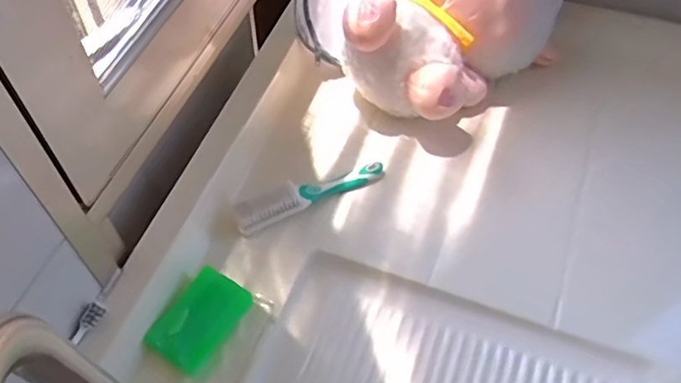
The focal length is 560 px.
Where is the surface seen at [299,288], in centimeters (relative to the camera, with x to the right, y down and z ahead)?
(-4.6, 10.8, 61.7)

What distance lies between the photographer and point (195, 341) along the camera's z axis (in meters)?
0.55

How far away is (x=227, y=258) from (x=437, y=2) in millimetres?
394

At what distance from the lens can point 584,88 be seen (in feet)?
2.77

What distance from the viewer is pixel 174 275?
1.939 ft

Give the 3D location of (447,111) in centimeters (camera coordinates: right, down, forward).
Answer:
(12.0, -9.0, 67.9)

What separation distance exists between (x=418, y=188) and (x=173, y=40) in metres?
0.39

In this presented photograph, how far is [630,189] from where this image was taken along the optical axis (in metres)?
1.06

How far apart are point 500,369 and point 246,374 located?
0.872 feet

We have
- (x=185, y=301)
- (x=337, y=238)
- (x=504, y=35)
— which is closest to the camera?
(x=185, y=301)

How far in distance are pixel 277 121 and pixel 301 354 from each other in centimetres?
30.5

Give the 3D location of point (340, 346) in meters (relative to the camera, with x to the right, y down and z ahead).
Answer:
(0.000, 0.169, 0.604)

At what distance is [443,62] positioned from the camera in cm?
70.0

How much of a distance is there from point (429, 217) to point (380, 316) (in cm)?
13.9

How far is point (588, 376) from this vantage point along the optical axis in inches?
22.79

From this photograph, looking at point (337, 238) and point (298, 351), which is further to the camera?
point (337, 238)

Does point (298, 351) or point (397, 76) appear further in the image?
point (397, 76)

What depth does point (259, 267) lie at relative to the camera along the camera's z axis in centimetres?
62.3

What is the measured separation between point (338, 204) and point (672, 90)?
54.7cm

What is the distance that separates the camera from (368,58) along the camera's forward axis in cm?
69.5

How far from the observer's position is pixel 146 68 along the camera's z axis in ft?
2.51

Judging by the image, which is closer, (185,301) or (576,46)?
(185,301)

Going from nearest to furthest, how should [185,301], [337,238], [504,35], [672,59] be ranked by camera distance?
1. [185,301]
2. [337,238]
3. [504,35]
4. [672,59]
